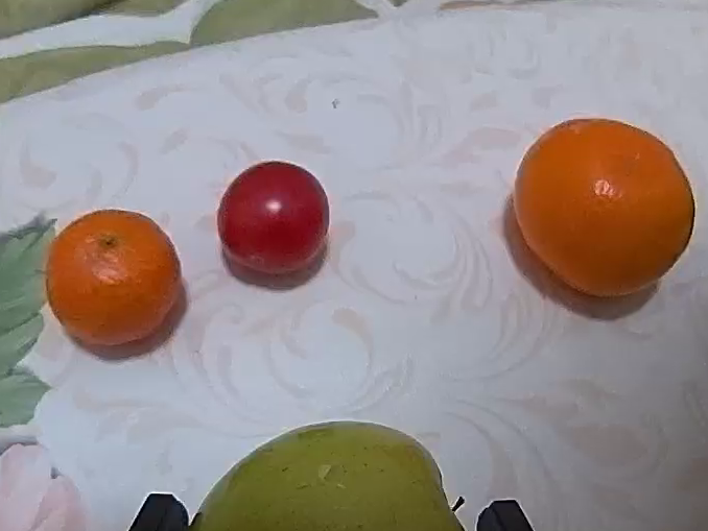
If this photo were rotated 180 degrees, which side of the shiny plum would the small mandarin @ 113,278 be on: right or left?
right
If tape were laid horizontally from the left edge of the picture, which would it reach using less tape, the small mandarin @ 113,278 or the shiny plum?
the small mandarin
